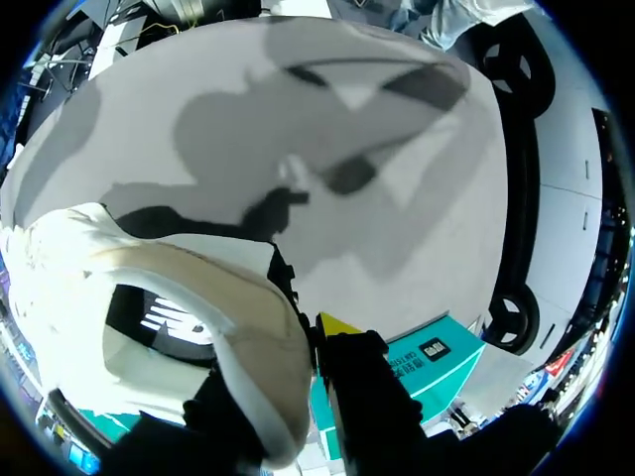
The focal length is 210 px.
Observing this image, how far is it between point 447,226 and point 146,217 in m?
0.505

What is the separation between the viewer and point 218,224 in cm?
25.1

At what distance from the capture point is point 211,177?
0.770 feet

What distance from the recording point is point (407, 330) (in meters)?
0.385

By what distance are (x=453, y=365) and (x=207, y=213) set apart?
482 millimetres

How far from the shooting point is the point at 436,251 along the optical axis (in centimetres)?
35.0

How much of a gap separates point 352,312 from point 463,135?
0.415 m

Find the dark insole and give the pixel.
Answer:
[164, 317]

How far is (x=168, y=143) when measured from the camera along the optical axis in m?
0.207

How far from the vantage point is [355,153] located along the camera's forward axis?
10.60 inches

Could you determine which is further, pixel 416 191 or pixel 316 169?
pixel 416 191

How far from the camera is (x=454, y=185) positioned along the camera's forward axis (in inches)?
12.87

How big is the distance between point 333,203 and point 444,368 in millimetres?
358

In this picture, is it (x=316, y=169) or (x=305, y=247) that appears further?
(x=305, y=247)

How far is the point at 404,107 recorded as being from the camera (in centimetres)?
26.6

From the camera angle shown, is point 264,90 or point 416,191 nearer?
point 264,90

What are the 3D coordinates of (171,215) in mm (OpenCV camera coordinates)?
(-184, -29, 231)

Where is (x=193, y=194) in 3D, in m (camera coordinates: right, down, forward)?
(-0.148, -0.054, 0.234)
